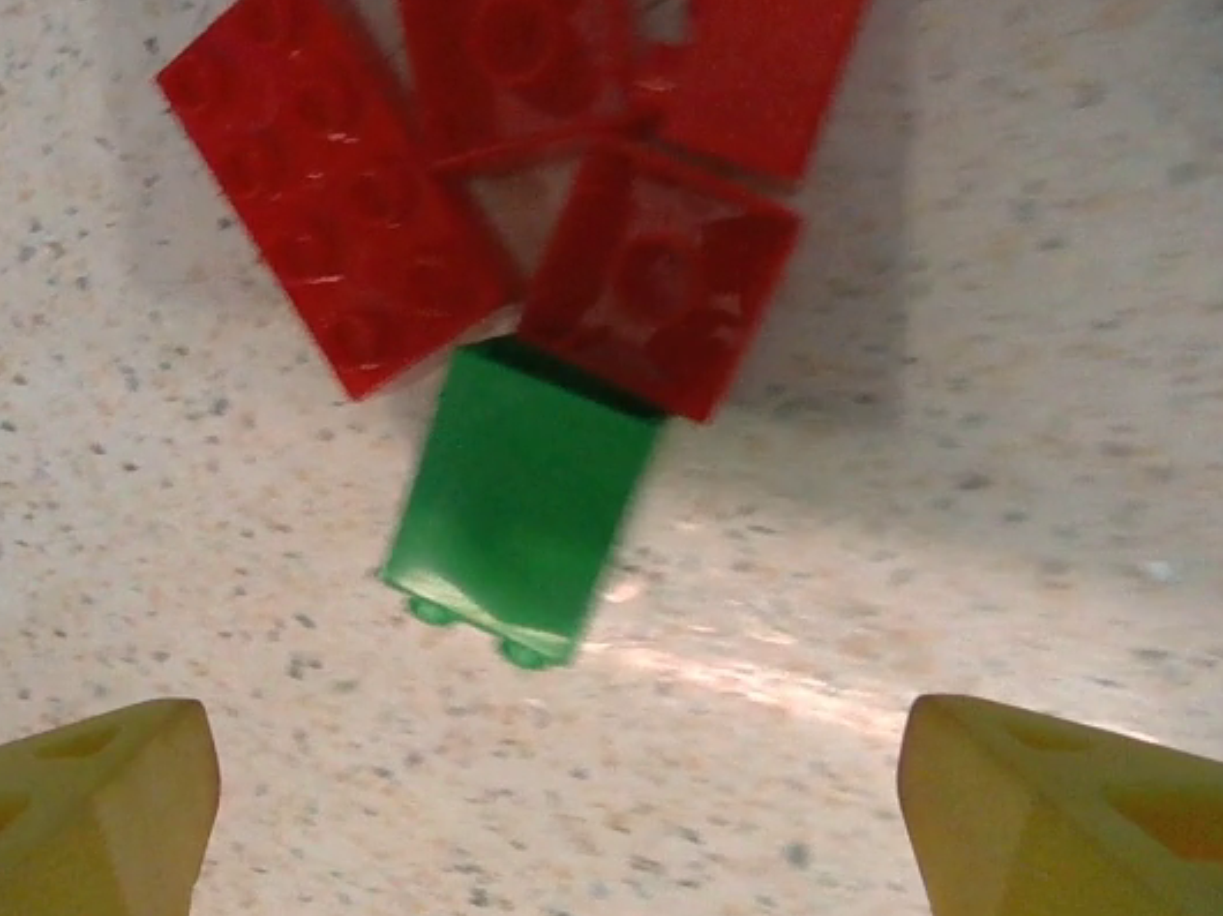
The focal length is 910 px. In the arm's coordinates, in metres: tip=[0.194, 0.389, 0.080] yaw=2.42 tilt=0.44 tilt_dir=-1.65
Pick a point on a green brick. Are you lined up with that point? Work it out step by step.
Green brick: pixel (536, 448)
Going straight down, the gripper lands at: (658, 568)
Error right in the picture ≈ -0.012 m
Error up in the picture ≈ 0.026 m
Picture right, in the arm's axes = (cos(yaw), sin(yaw)) = (cos(2.42), sin(2.42)) = (-0.751, 0.661)
Picture up, in the arm's axes = (-sin(yaw), cos(yaw)) = (-0.661, -0.751)
Move = error right × picture right + error up × picture up = -0.012 × (-0.751, 0.661) + 0.026 × (-0.661, -0.751) = (-0.008, -0.027) m
New position = tip + move = (0.194, 0.389) + (-0.008, -0.027) = (0.186, 0.362) m
Length of the move = √((-0.008)² + (-0.027)²) = 0.028 m
Lined up (within 0.02 m)? 0.028 ≥ 0.02, so no
